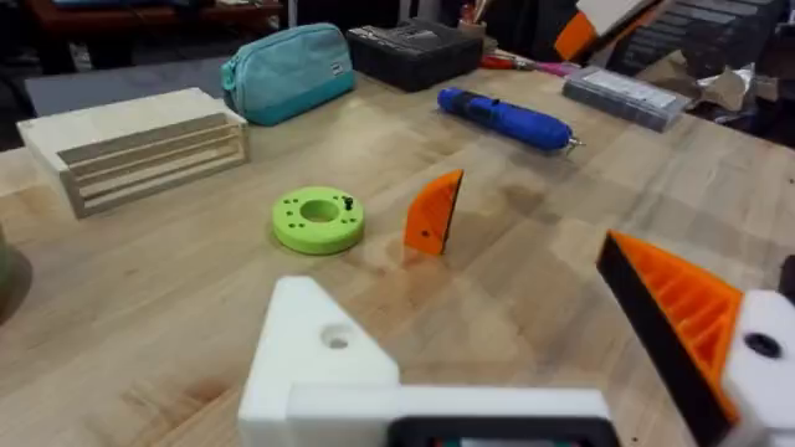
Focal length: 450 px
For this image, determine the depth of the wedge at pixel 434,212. Around 410 millimetres.
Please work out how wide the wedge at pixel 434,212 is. About 39 millimetres across.
